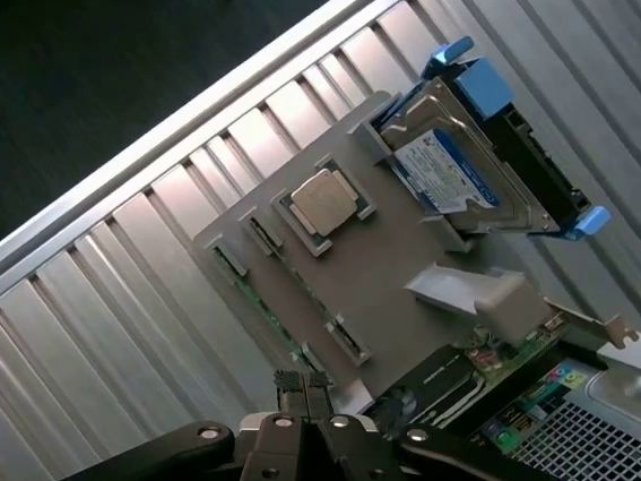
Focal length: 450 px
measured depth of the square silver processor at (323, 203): 354 millimetres
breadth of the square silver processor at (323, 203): 50 millimetres
